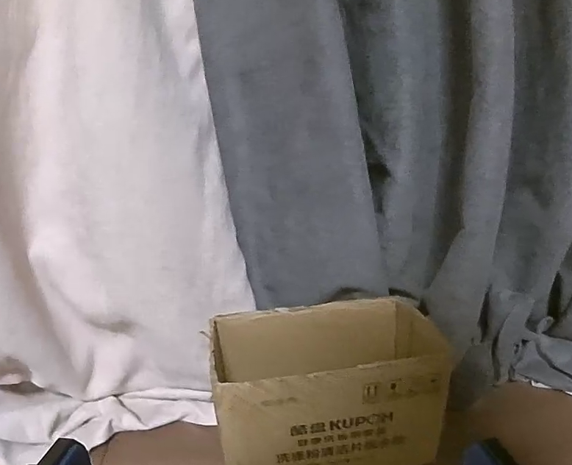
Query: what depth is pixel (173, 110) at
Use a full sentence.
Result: As far as I can tell, pixel (173, 110) is 432mm from the camera.
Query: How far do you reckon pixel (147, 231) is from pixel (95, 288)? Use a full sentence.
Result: The segment joining pixel (147, 231) and pixel (95, 288) has a length of 104mm.
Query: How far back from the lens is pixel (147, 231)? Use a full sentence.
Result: In this image, the depth of pixel (147, 231) is roughly 443mm.
